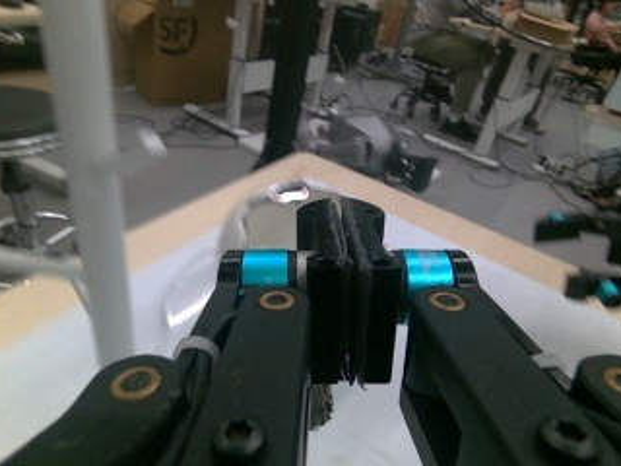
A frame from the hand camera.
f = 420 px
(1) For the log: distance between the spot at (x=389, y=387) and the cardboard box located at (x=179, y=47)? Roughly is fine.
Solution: 2.4 m
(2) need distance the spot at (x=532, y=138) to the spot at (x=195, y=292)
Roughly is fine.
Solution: 3.5 m
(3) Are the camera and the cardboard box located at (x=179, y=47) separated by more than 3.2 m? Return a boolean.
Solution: false
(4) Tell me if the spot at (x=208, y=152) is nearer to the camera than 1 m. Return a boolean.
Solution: false
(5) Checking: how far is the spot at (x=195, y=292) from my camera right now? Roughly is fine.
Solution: 0.4 m
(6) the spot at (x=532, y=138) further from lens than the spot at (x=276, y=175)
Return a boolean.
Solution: true
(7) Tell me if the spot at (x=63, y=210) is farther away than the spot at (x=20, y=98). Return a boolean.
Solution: true
